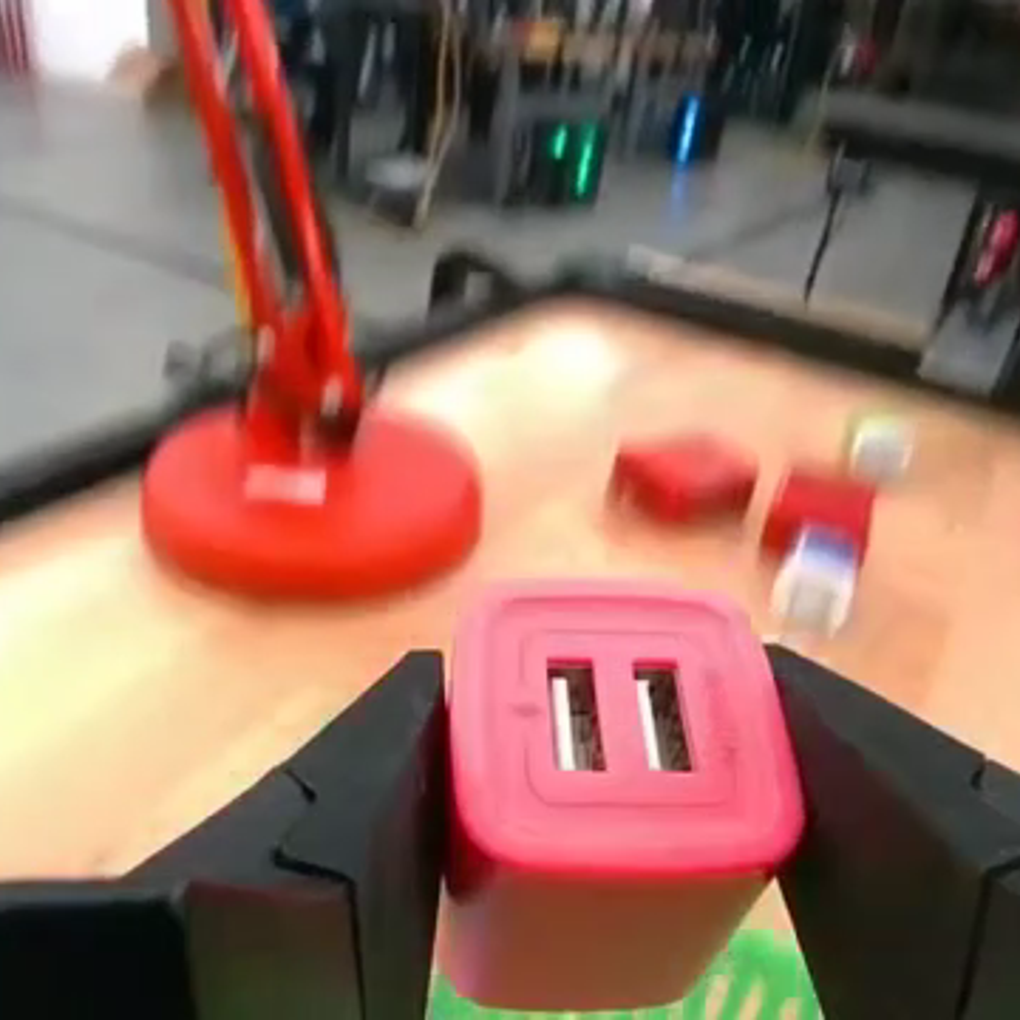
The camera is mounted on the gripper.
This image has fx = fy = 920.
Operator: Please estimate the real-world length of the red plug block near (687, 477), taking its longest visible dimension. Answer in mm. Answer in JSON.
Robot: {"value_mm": 68}
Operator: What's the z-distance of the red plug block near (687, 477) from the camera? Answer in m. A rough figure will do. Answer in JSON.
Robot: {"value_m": 0.43}
